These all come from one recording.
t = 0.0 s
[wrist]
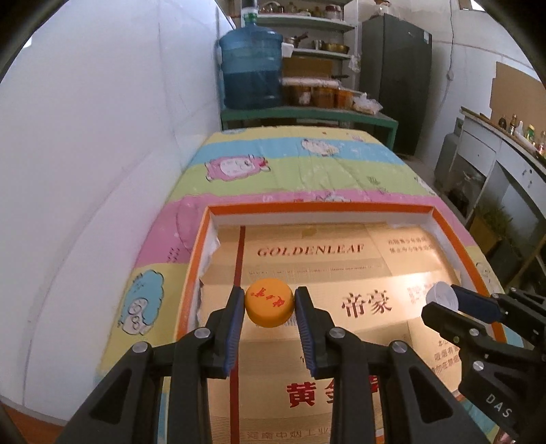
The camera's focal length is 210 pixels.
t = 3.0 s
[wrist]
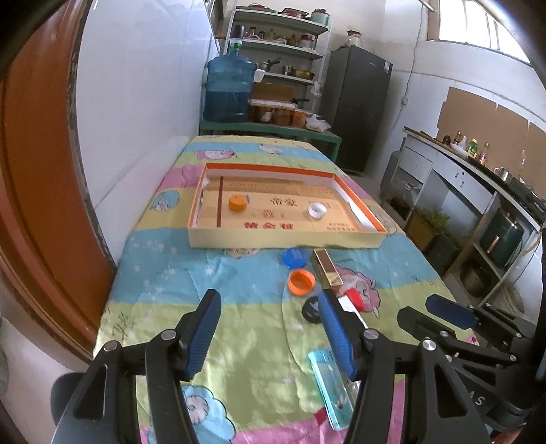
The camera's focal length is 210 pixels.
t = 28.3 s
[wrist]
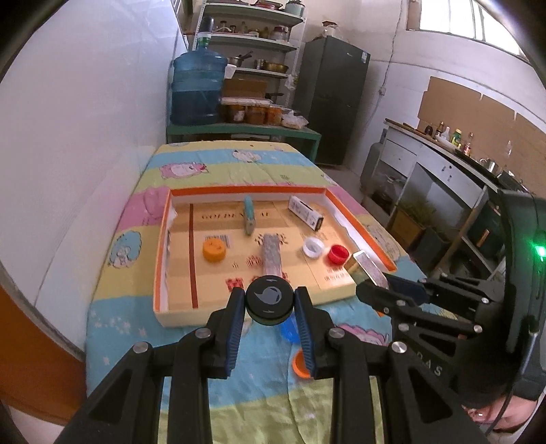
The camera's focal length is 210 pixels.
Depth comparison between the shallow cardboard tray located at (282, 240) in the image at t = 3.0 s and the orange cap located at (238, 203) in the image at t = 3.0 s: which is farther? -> orange cap
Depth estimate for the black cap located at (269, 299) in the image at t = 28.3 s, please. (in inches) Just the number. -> 4.6
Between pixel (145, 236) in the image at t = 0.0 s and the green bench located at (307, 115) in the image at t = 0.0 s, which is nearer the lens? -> pixel (145, 236) in the image at t = 0.0 s
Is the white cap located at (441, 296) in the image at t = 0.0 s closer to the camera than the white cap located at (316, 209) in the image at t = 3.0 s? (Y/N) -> Y
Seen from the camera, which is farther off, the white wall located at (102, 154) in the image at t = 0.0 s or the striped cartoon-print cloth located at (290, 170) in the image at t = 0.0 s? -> striped cartoon-print cloth
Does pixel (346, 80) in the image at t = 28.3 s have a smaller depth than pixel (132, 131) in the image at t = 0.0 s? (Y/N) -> N
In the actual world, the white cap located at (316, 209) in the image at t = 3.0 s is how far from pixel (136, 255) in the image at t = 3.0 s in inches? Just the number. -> 11.7
